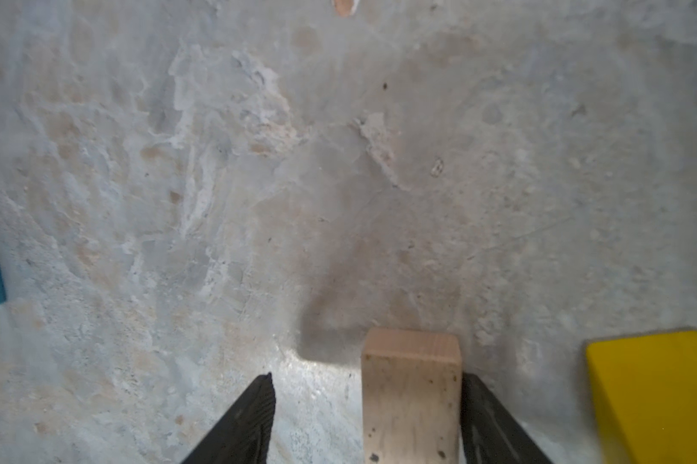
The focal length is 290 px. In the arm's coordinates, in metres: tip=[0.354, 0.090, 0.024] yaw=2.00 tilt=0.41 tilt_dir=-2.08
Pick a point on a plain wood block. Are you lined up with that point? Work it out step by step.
Plain wood block: pixel (411, 394)
Where the gripper would land: (359, 393)
Error right in the image ≈ 0.017 m
Error up in the image ≈ 0.006 m
Image right, in the arm's axes = (cos(yaw), sin(yaw)) = (cos(2.00), sin(2.00)) = (-0.416, 0.909)
Image up, in the arm's axes = (-sin(yaw), cos(yaw)) = (-0.909, -0.416)
Move = error right * image right + error up * image up = 0.017 * (-0.416, 0.909) + 0.006 * (-0.909, -0.416) = (-0.013, 0.013) m
Goal = tip + move = (0.354, 0.090) + (-0.013, 0.013) = (0.341, 0.103) m
Distance to move = sqrt((-0.013)^2 + 0.013^2) = 0.018 m
Lined up (within 0.02 m)? 0.018 < 0.02, so yes
